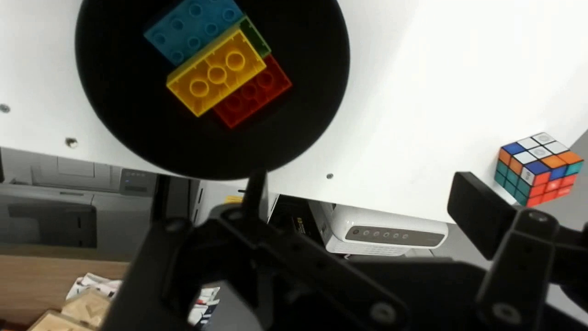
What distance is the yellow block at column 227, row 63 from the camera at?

Roughly 24.2 cm from the viewpoint.

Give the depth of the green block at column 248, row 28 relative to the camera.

Somewhere near 24.7 cm.

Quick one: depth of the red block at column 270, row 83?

Depth: 27.1 cm.

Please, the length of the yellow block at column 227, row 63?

Estimated 6.7 cm.

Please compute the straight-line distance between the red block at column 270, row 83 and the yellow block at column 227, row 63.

roughly 4.1 cm

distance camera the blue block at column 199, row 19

It's about 23.7 cm away.

